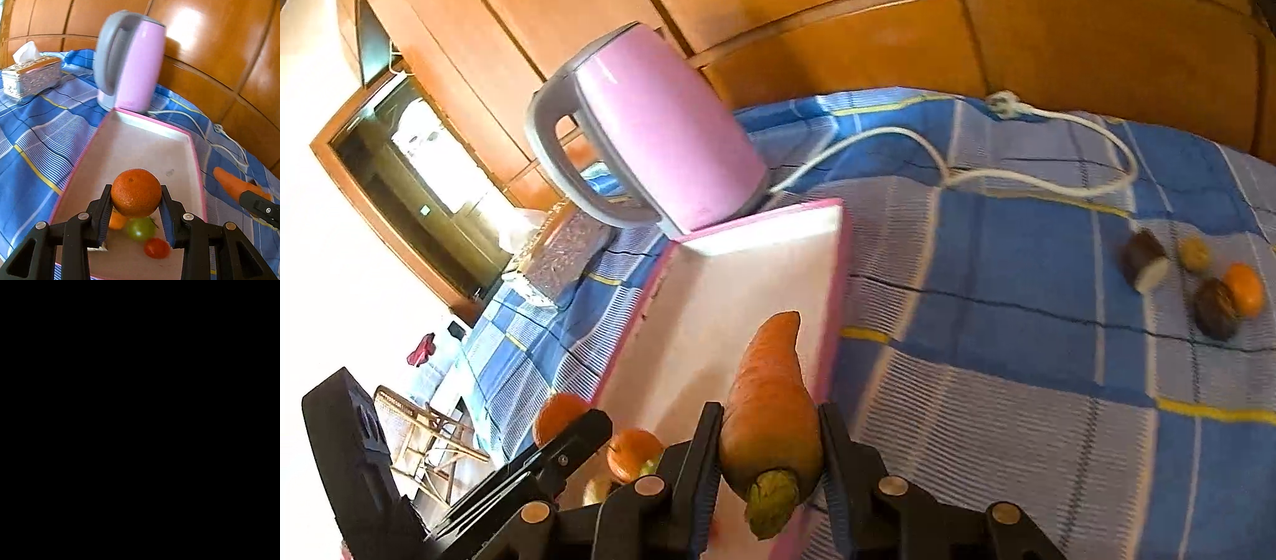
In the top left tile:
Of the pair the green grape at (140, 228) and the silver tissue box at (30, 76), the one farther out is the silver tissue box.
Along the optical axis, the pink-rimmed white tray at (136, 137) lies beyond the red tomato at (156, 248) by 169 millimetres.
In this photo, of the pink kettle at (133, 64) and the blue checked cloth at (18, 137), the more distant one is the pink kettle.
